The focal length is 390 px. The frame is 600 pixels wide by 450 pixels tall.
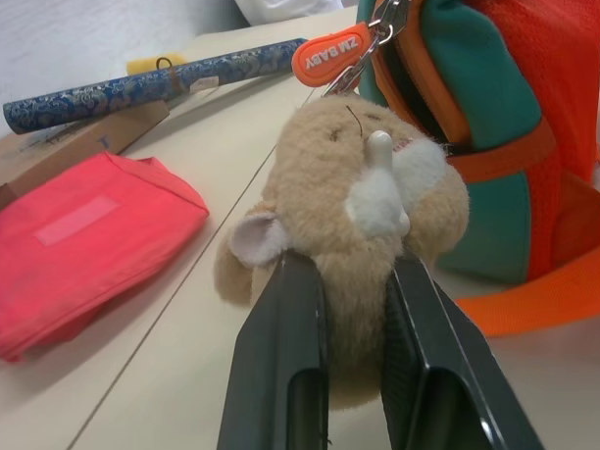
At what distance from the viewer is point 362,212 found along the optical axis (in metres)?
0.080

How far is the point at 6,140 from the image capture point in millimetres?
524

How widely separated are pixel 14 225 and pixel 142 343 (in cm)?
21.3

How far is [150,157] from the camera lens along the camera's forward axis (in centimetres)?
44.6

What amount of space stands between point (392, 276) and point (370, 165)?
29 mm

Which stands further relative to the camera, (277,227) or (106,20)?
(106,20)

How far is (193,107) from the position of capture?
23.11 inches

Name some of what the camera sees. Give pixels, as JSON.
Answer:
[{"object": "orange tag", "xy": [335, 54]}]

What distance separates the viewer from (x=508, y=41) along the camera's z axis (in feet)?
0.418

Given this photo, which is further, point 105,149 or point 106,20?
point 106,20

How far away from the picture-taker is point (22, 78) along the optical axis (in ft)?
1.828

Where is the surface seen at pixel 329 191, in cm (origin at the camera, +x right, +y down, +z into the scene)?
(0.7, -0.7, 8.5)

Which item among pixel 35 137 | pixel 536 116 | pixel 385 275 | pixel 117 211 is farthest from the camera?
pixel 35 137

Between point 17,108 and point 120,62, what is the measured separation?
0.273 meters

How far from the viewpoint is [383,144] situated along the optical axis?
90 mm

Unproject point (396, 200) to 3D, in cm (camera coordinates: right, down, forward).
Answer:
(2.1, -0.5, 8.5)

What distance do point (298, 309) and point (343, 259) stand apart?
1.7 centimetres

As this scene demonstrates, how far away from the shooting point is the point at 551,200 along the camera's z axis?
0.153m
